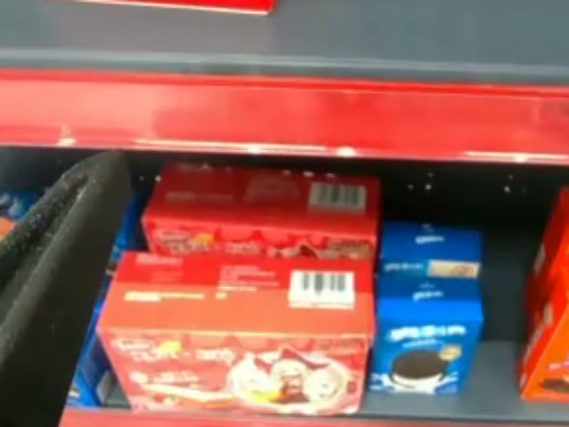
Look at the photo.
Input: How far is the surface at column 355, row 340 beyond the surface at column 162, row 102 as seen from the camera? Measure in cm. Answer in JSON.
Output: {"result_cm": 19.1}
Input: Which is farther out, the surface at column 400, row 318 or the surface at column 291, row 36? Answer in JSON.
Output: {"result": "surface at column 400, row 318"}
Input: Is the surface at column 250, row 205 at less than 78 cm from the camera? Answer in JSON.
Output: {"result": true}
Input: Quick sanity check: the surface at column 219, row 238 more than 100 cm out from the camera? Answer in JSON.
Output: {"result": false}
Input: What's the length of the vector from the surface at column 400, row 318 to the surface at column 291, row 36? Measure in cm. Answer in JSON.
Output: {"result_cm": 29.5}
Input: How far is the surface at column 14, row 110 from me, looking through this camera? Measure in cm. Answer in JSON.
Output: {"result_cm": 32.1}
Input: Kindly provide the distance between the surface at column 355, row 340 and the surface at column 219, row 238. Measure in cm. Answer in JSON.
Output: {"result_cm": 16.9}
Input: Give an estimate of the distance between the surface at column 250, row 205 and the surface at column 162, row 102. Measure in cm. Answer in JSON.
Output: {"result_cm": 30.0}
